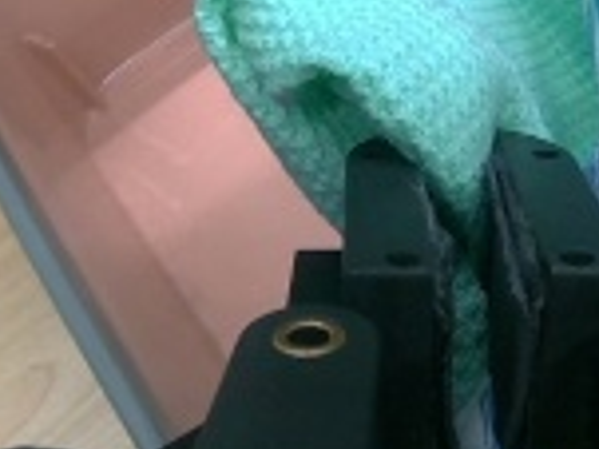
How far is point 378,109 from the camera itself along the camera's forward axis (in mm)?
98

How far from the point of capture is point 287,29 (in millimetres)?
99

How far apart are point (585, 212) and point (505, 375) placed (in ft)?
0.062

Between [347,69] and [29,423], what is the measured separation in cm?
19.7

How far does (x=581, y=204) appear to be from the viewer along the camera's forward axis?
8.9 centimetres

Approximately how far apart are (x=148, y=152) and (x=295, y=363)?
226 mm

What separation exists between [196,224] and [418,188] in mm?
181

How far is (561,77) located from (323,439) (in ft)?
0.269

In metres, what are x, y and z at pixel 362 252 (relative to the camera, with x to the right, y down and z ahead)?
(0.006, 0.003, 0.084)

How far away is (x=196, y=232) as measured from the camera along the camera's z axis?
271 millimetres

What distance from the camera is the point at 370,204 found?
0.093 meters

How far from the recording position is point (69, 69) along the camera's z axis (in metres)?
0.283

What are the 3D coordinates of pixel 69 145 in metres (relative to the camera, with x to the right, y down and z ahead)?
(-0.071, -0.025, 0.279)

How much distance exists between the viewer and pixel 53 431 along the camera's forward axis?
25.6 cm

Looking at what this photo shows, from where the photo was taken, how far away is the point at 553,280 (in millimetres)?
76

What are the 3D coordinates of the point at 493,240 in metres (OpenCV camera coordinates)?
(0.022, 0.002, 0.097)

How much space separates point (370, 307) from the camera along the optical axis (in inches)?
3.18

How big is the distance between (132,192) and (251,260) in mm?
49
